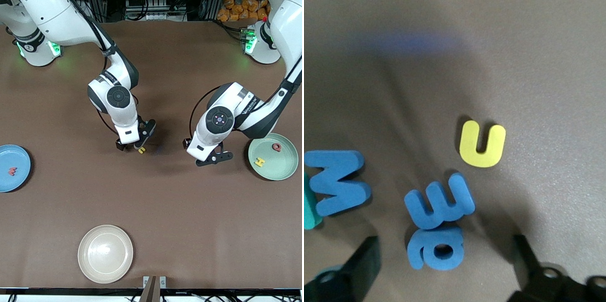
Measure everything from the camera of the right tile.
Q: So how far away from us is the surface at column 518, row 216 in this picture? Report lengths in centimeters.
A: 14.4cm.
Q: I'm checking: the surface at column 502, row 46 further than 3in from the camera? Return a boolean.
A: true
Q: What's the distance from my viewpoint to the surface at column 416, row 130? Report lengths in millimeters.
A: 141mm or so.
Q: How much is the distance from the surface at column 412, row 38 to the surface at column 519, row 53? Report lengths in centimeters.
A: Approximately 6.0cm.
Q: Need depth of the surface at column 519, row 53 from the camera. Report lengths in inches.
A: The surface at column 519, row 53 sits about 5.2in away.
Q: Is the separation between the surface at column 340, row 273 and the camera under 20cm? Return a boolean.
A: true
